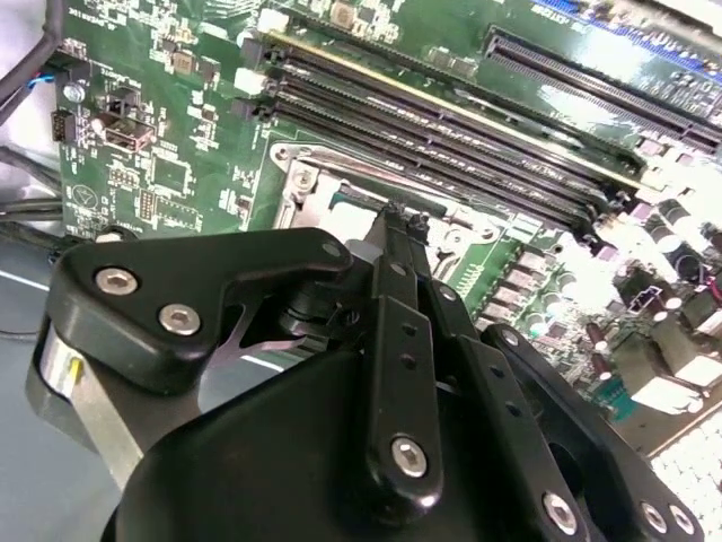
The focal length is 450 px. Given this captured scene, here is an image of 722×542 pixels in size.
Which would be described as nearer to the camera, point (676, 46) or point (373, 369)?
point (373, 369)

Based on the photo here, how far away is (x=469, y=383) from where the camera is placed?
0.089 m

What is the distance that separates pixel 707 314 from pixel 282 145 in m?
0.193

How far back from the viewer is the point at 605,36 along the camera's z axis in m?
0.146

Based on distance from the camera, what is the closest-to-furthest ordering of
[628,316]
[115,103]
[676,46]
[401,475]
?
1. [401,475]
2. [676,46]
3. [115,103]
4. [628,316]

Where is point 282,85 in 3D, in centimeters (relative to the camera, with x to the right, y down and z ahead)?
(-2.8, -6.7, 16.4)

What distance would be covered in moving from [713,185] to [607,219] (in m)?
0.045

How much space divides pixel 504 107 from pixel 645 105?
0.046m

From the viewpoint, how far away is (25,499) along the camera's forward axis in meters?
0.168

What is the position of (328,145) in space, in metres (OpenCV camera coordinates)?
(-0.012, -0.050, 0.181)

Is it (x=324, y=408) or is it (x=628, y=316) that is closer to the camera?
(x=324, y=408)

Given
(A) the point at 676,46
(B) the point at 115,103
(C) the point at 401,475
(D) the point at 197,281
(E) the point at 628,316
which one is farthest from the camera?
(E) the point at 628,316

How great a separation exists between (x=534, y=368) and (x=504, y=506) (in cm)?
5.0

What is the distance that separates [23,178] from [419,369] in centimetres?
24.7

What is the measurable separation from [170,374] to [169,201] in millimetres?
157

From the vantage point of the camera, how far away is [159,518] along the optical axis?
49 millimetres

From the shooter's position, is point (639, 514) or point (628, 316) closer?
point (639, 514)

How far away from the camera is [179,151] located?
191 millimetres

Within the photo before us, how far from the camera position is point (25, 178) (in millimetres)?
230

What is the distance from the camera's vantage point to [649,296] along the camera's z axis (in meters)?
0.191

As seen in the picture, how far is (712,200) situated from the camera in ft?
0.572

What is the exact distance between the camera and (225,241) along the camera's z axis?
9.5 centimetres

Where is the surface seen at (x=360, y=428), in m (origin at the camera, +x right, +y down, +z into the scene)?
(0.000, 0.024, 0.066)
